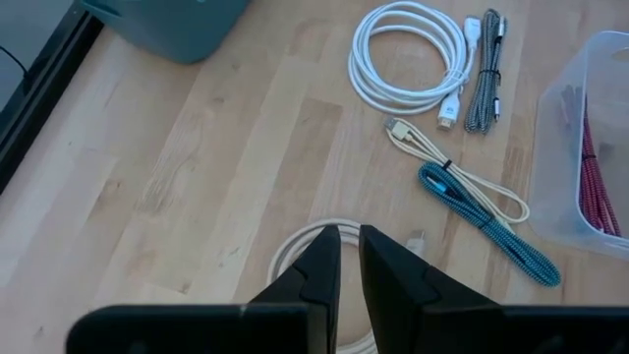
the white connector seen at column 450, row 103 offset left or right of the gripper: 0.139 metres to the right
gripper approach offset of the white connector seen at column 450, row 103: 0.269 metres
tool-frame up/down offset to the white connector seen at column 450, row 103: 0.015 metres up
